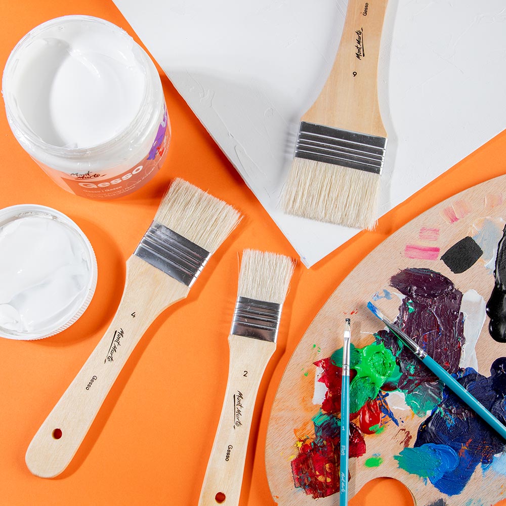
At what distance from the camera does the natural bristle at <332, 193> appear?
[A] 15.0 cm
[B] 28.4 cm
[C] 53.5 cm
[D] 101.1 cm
C
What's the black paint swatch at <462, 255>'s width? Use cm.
2.7 cm
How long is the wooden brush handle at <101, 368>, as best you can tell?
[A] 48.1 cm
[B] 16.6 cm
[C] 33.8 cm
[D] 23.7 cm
B
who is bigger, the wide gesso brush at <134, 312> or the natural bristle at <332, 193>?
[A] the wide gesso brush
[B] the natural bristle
A
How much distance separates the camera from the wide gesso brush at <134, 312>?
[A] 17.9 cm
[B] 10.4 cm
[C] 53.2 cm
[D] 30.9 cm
C
